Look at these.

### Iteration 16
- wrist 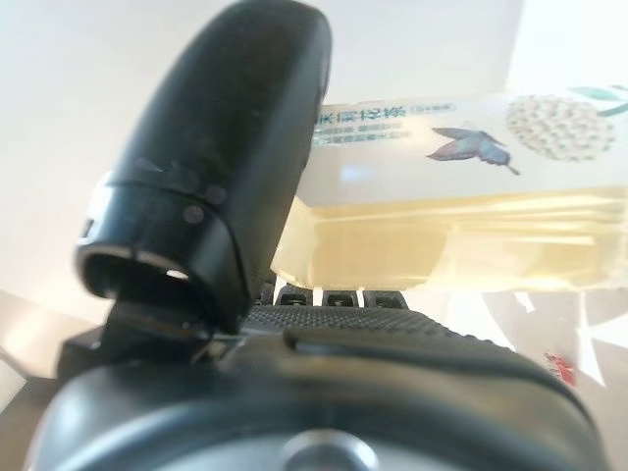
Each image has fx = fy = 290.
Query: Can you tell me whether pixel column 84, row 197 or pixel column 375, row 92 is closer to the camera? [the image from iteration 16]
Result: pixel column 375, row 92
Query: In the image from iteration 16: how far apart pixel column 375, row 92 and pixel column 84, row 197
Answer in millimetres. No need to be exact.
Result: 301 mm

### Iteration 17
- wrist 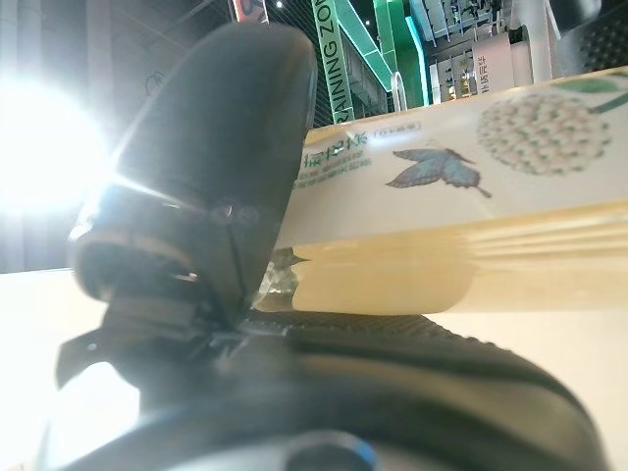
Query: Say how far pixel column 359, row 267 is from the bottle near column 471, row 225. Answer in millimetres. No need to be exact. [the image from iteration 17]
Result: 29 mm
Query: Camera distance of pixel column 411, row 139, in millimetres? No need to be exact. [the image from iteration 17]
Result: 86 mm
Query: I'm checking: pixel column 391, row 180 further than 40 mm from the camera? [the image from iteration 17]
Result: yes
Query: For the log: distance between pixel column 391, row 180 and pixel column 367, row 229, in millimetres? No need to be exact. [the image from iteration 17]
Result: 16 mm
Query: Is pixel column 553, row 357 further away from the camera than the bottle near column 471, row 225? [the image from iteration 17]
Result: yes
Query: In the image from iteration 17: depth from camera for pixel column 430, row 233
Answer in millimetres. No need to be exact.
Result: 76 mm
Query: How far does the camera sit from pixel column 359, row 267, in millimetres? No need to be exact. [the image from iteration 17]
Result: 81 mm
